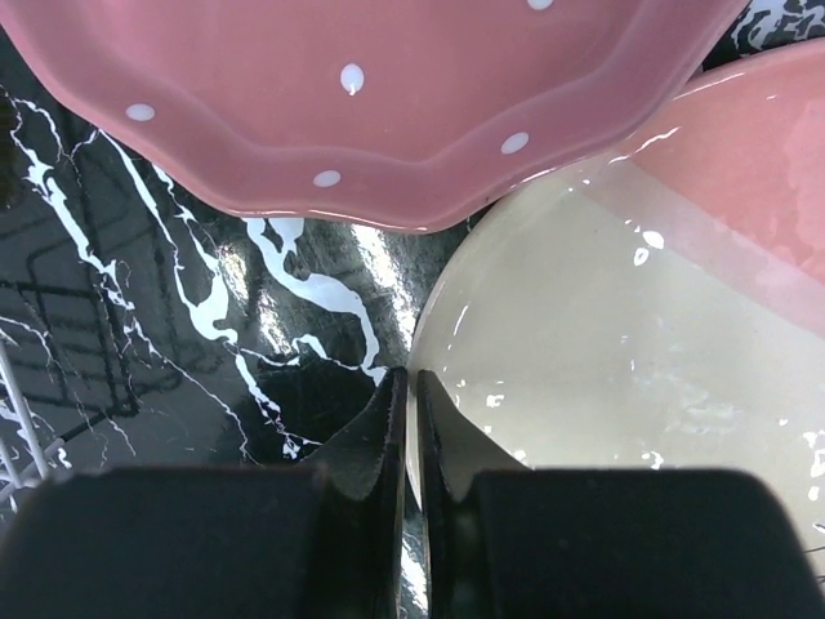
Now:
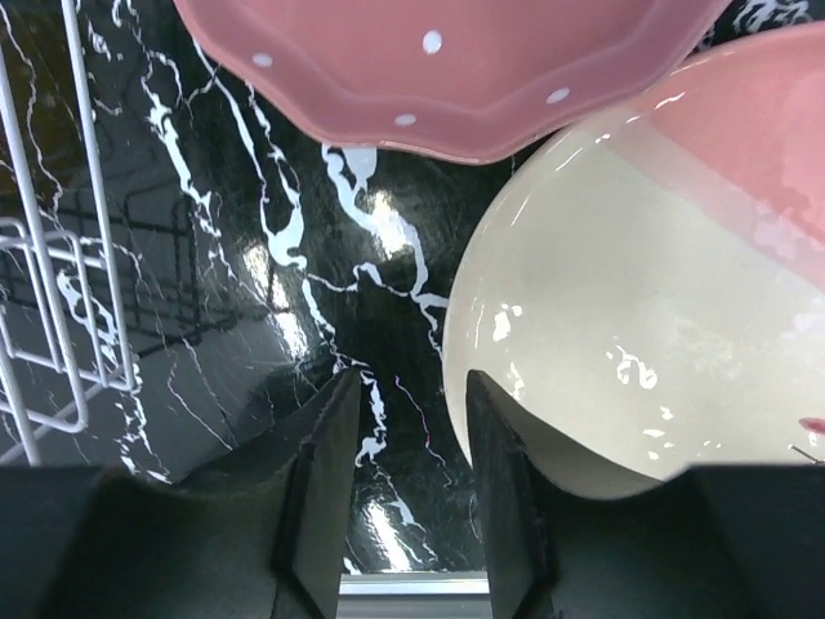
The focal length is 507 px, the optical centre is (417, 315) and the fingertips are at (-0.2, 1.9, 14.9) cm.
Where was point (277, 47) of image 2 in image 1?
[159, 93]
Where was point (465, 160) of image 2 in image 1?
[405, 229]
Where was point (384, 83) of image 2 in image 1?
[298, 131]
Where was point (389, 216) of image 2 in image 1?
[326, 281]
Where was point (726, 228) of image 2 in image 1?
[734, 287]
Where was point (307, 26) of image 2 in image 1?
[194, 64]
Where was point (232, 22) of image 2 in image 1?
[96, 65]
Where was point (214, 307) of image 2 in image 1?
[139, 386]
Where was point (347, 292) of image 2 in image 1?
[288, 366]
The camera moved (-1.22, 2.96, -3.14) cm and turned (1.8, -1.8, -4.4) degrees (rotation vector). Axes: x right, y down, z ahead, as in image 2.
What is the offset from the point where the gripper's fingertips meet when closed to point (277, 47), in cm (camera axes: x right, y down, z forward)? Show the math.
In image 1: (159, 93)
Lens distortion: small
Without the rotation = (159, 93) rotated by (-1.8, 1.8, 4.4) degrees = (199, 97)
Disparity in x = 199 - 277 = -78 px
Pixels from centre = 199 - 417 = -218 px
Depth = (focal length × move right - pixels from centre × move ahead) / disparity = (507 × (-1.22) - (-218) × (-3.14)) / (-78) = (-618.54 - 684.52) / (-78) = -1303.06 / (-78) = 16.7 cm
Right of the camera = (x - centre x) × depth / focal length = (277 - 417) × 16.7 / 507 = -4.6 cm
Down from the camera = (y - centre y) × depth / focal length = (47 - 315) × 16.7 / 507 = -8.8 cm
From the fingertips = (right, down, depth) - fingertips = (-4.6, -8.8, 16.7) - (-0.2, 1.9, 14.9) = (-4.4, -10.7, 1.8) cm
Would the fingertips close on that exact spot? no
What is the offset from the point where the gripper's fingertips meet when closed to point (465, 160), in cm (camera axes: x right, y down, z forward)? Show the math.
In image 1: (405, 229)
Lens distortion: small
Without the rotation = (405, 229) rotated by (-1.8, 1.8, 4.4) degrees = (427, 245)
Disparity in y = 245 - 160 = 85 px
Pixels from centre = 245 - 315 = -70 px
Depth = (focal length × move down - pixels from centre × move ahead) / disparity = (507 × 2.96 - (-70) × (-3.14)) / 85 = (1500.72 - 219.8) / 85 = 1280.92 / 85 = 15.1 cm
Right of the camera = (x - centre x) × depth / focal length = (465 - 417) × 15.1 / 507 = 1.4 cm
Down from the camera = (y - centre y) × depth / focal length = (160 - 315) × 15.1 / 507 = -4.6 cm
From the fingertips = (right, down, depth) - fingertips = (1.4, -4.6, 15.1) - (-0.2, 1.9, 14.9) = (1.6, -6.5, 0.2) cm
Would the fingertips close on that exact spot? no
